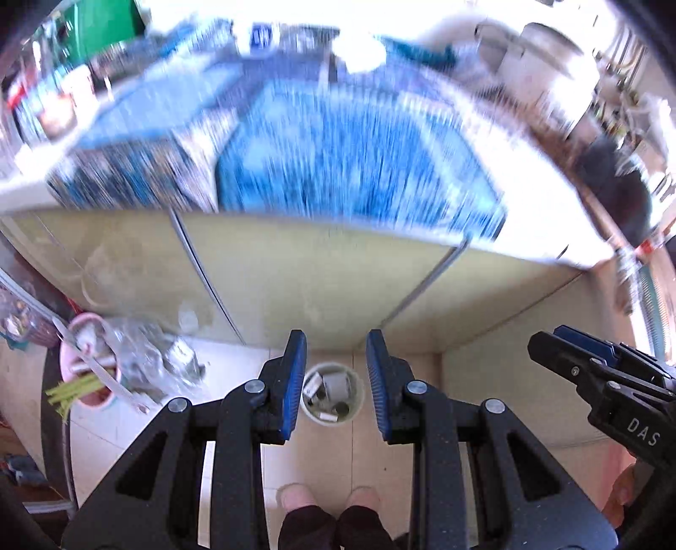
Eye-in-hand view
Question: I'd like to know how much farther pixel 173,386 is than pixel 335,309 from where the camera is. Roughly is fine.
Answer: 5 in.

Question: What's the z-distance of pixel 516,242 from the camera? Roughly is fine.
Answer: 10 in.

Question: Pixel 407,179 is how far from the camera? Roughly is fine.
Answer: 8 in.

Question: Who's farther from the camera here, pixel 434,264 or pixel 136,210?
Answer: Pixel 434,264.

